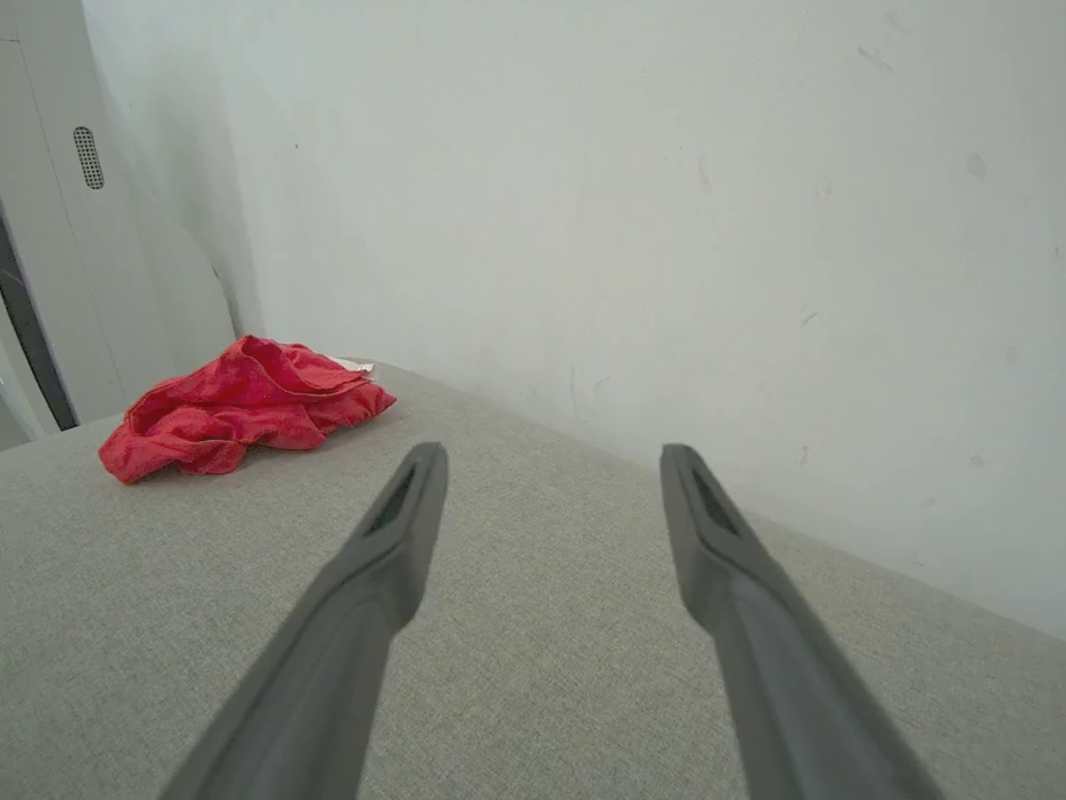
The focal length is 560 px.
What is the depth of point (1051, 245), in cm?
37.3
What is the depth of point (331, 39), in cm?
72.7
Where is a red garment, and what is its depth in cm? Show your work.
Location: (272, 393)
Edges: (115, 475), (335, 363)
Span in pixels = sqrt((335 - 115)**2 + (475 - 363)**2) = 247 px
True span ~ 18.1 cm
Depth = focal length * true span / span in pixels = 560 * 18.1 / 247 = 41.0 cm
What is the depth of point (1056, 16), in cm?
33.3
